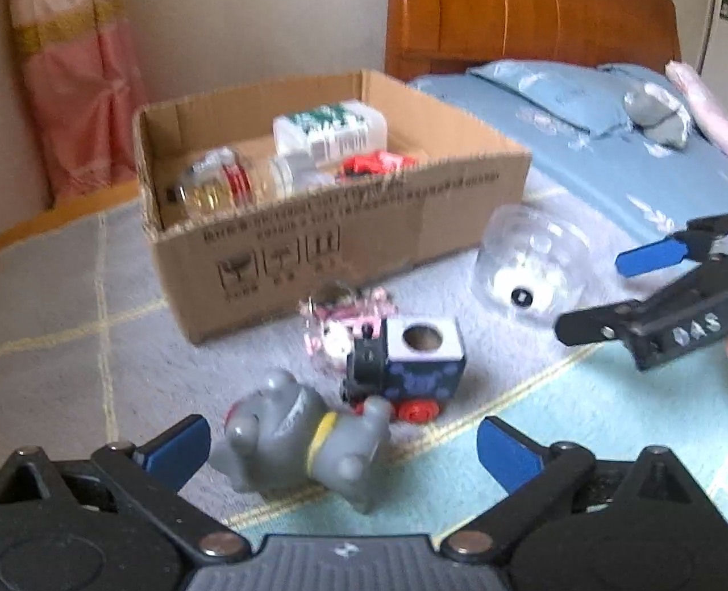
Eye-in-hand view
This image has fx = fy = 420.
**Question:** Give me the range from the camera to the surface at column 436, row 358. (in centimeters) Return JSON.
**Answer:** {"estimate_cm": 17}

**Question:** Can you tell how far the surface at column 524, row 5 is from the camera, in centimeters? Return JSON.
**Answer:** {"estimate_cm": 105}

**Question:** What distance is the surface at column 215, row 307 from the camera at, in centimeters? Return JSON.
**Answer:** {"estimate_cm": 22}

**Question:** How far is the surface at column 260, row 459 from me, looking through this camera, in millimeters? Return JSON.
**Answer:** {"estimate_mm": 155}

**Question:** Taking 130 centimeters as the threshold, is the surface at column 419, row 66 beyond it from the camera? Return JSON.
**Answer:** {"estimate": false}

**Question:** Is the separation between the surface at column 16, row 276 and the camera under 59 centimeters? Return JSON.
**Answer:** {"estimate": true}

